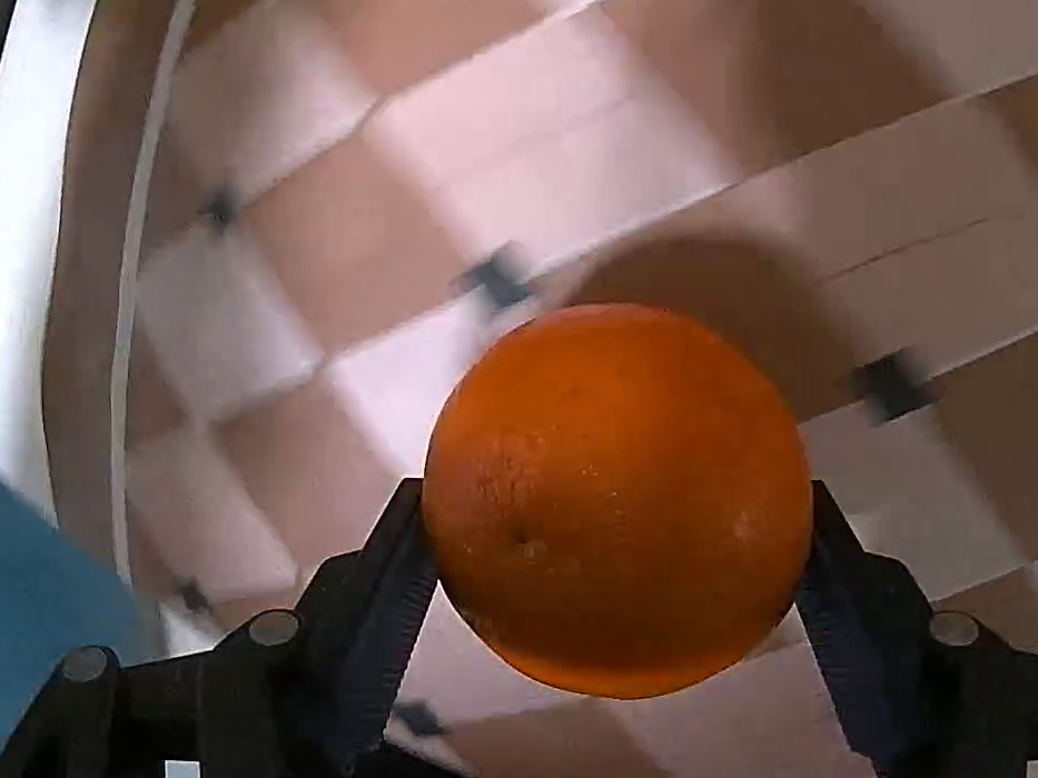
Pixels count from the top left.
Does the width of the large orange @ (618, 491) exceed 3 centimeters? Yes
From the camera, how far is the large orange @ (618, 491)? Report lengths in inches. 3.5
